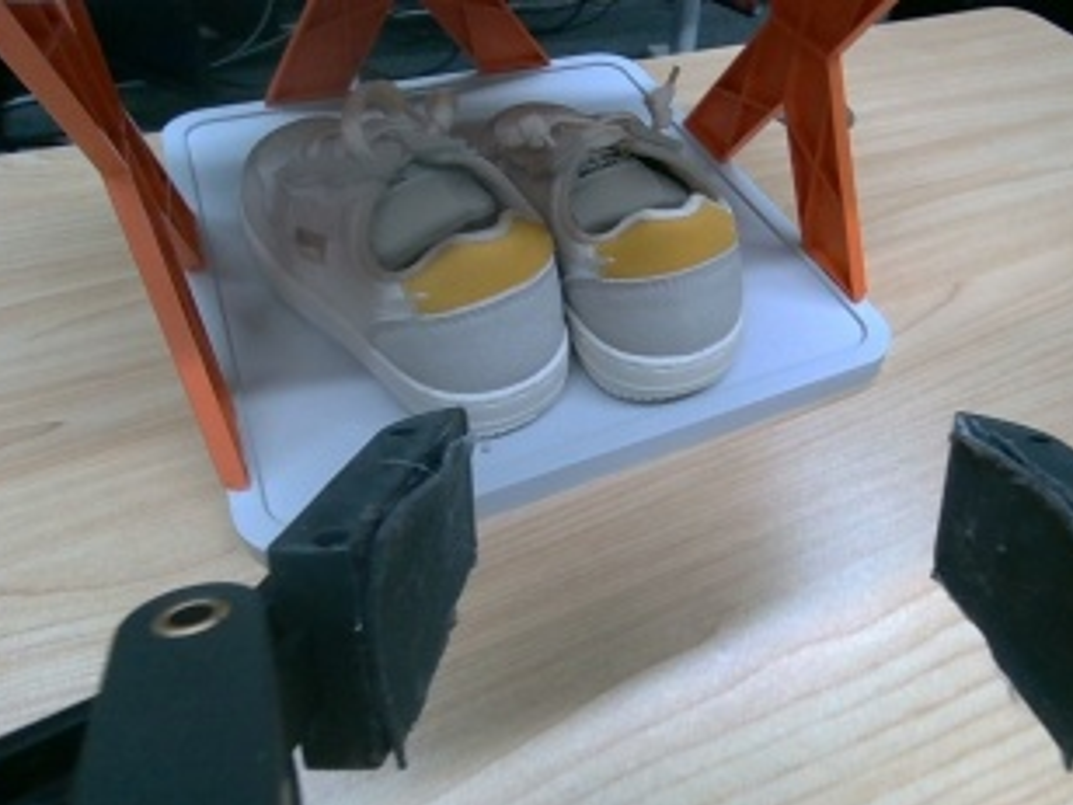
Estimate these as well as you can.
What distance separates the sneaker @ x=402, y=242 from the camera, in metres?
Looks like 0.221 metres.

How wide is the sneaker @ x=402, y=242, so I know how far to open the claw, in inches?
That'd be about 3.2 inches.

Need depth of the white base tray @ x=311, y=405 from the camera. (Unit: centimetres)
It's roughly 25.2 centimetres from the lens.

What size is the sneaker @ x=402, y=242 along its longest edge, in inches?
around 5.0 inches

